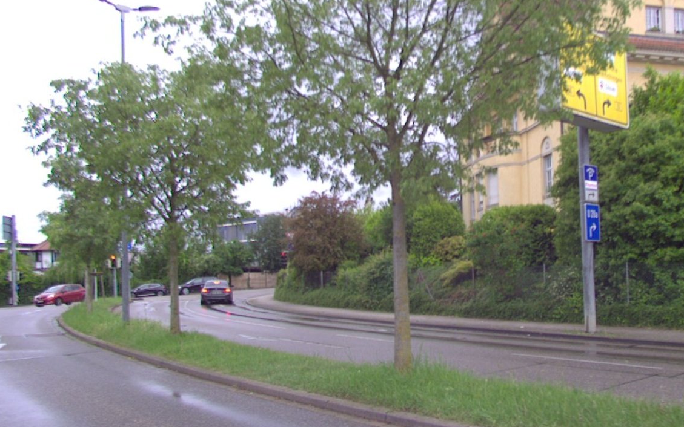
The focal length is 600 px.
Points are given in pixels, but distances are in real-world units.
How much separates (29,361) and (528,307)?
41.9 ft

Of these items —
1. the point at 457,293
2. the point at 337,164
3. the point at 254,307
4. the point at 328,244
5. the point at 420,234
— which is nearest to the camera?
the point at 337,164

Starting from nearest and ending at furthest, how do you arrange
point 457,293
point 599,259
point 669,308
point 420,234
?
point 669,308
point 599,259
point 457,293
point 420,234

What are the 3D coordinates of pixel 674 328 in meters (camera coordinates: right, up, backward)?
(8.24, -2.76, -13.91)

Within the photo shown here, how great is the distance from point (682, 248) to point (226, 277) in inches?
2311

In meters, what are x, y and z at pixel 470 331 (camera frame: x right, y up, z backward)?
(3.65, -3.27, -16.69)

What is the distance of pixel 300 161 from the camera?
901 cm

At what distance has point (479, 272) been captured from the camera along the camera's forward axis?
19.7 meters

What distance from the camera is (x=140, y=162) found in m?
11.5

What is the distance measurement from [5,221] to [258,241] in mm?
23644

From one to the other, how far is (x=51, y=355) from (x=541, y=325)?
12.2 meters

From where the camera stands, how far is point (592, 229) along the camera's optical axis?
1434cm

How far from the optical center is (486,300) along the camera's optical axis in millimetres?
19694

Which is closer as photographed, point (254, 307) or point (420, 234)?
point (420, 234)

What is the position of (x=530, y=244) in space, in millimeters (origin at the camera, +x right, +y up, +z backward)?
(5994, -930, -18630)

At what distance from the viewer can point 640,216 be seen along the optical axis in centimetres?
1491

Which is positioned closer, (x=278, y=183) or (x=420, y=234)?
(x=278, y=183)

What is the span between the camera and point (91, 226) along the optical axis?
23.3 metres

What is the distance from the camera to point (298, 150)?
25.6 ft

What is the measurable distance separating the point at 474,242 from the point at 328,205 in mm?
14276

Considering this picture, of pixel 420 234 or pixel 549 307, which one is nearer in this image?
pixel 549 307

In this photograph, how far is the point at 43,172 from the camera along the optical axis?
2378 centimetres

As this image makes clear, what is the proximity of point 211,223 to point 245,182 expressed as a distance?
1.03 metres
